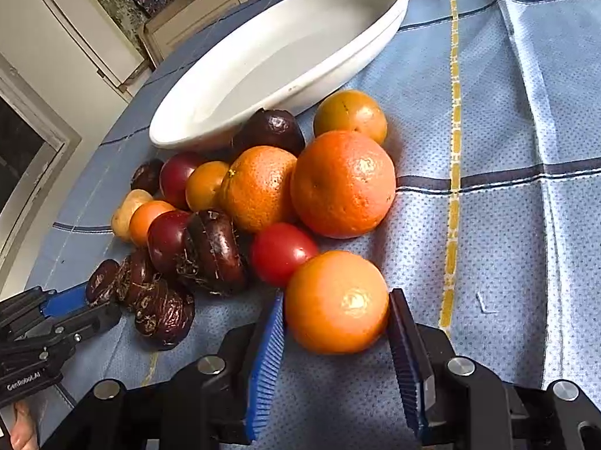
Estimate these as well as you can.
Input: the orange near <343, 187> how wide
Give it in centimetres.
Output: I'd say 4.3 centimetres.
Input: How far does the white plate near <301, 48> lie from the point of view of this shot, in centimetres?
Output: Looks like 31.0 centimetres.
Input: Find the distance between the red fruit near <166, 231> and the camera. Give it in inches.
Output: 7.0 inches from the camera.
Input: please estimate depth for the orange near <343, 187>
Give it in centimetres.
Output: Depth: 13.6 centimetres.
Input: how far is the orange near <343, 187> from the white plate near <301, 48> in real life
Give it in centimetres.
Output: Around 22.8 centimetres.
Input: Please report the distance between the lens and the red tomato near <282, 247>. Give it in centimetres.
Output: It's about 14.5 centimetres away.
